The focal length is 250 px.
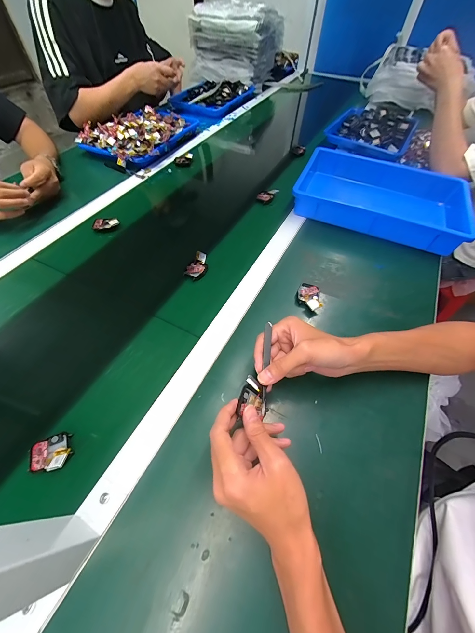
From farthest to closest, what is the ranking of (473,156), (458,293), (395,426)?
(458,293), (473,156), (395,426)

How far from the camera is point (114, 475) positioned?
30.0cm

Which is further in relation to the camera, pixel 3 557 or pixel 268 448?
pixel 268 448

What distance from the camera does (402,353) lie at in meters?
0.339

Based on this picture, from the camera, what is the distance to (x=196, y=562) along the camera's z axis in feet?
0.851

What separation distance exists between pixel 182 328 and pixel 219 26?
50.27 inches

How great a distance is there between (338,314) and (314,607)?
0.361m

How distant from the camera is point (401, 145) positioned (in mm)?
776

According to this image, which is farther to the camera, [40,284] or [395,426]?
[40,284]

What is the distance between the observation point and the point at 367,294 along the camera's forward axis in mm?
471

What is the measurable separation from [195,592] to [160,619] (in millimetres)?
35

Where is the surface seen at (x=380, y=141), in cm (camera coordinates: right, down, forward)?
(43.7, -53.4, 77.1)

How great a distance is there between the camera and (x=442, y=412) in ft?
2.813

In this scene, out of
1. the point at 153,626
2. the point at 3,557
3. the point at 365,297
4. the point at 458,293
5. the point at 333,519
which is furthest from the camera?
the point at 458,293

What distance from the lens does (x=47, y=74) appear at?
0.766m

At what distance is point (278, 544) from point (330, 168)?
0.796 meters

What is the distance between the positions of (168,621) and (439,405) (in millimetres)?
987

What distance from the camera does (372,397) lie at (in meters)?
0.357

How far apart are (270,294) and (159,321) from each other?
0.661ft

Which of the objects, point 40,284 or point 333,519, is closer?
point 333,519

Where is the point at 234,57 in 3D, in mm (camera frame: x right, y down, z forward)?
(-13, -1058, 1027)

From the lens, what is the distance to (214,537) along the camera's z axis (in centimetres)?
27.1

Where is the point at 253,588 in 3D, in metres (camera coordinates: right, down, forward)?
(0.016, 0.271, 0.251)
